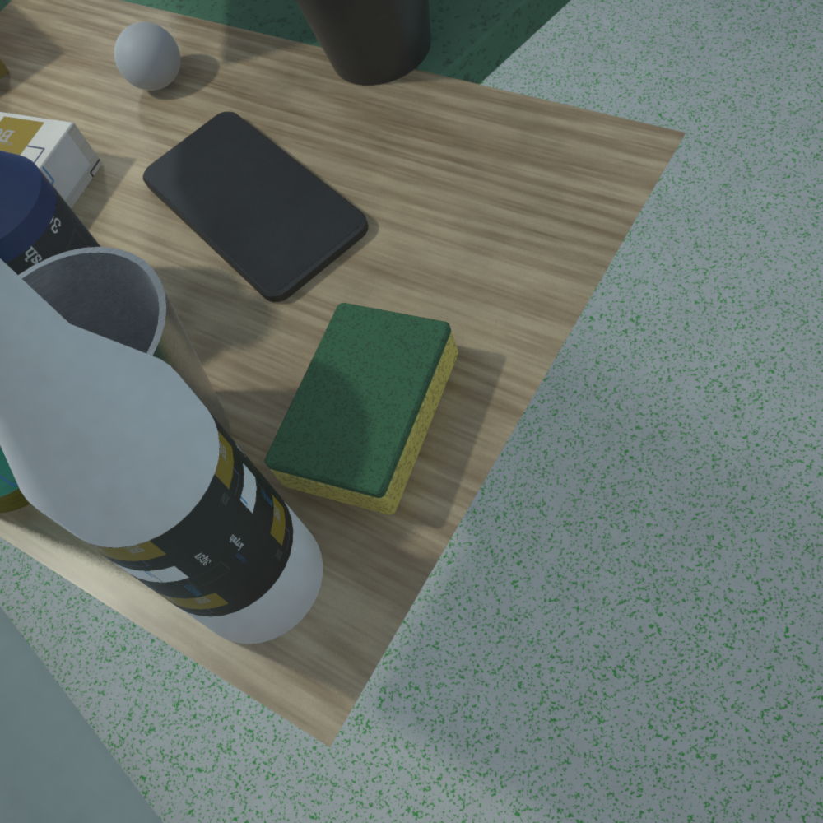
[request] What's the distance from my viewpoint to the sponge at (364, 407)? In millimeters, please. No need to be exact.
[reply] About 402 millimetres.
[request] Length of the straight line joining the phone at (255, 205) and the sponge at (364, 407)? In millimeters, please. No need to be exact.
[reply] About 167 millimetres.
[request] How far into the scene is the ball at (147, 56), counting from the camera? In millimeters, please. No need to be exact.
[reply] About 557 millimetres.
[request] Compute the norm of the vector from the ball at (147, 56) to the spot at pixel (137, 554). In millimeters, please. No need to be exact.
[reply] About 381 millimetres.
